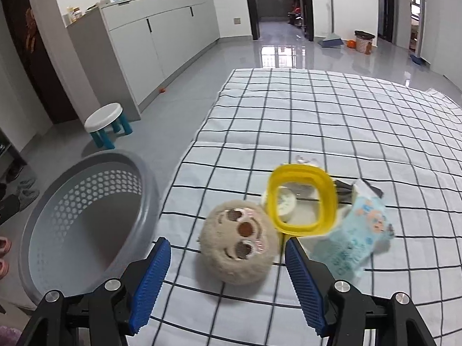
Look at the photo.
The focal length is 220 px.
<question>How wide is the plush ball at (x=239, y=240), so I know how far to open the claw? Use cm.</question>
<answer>6.4 centimetres.</answer>
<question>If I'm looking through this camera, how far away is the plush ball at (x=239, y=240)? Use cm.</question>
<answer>16.9 centimetres.</answer>
